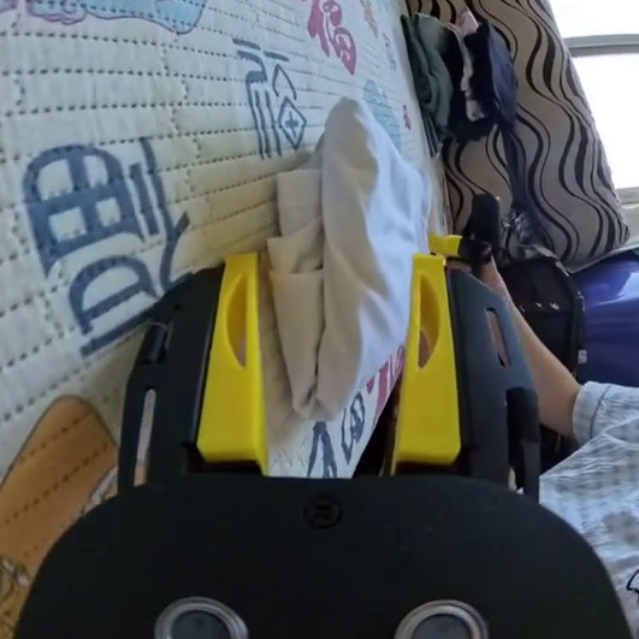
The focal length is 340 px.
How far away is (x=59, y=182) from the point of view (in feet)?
0.29

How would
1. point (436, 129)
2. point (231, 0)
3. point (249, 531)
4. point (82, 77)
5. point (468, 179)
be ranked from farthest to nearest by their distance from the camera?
1. point (468, 179)
2. point (436, 129)
3. point (231, 0)
4. point (82, 77)
5. point (249, 531)

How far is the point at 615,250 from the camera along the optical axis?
970 millimetres

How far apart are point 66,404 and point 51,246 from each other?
0.176 ft

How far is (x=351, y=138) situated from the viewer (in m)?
0.17

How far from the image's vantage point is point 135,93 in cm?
10.6

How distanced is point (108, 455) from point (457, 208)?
3.965 ft

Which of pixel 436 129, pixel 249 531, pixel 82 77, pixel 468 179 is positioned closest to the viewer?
pixel 249 531

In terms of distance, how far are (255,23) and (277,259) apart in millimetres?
160

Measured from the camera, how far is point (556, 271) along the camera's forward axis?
95.7 centimetres

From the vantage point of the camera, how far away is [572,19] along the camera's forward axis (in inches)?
35.59

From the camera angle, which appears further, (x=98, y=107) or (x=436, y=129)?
(x=436, y=129)

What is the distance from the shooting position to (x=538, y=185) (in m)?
0.98

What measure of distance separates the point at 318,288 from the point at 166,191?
9.4 cm

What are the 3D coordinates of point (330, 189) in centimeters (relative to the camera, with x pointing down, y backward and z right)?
(-7.0, -17.4, 0.6)

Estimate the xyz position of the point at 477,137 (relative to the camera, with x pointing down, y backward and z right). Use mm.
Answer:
(-582, -933, 530)

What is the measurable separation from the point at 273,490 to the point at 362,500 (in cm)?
1.5

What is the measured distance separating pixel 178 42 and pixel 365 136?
0.11 metres

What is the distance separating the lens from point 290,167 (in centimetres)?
20.9

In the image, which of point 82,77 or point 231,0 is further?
point 231,0

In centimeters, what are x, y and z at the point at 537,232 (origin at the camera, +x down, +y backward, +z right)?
(-29.2, -108.5, 82.4)

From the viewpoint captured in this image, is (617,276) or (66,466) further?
(617,276)

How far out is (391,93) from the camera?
43.9 cm
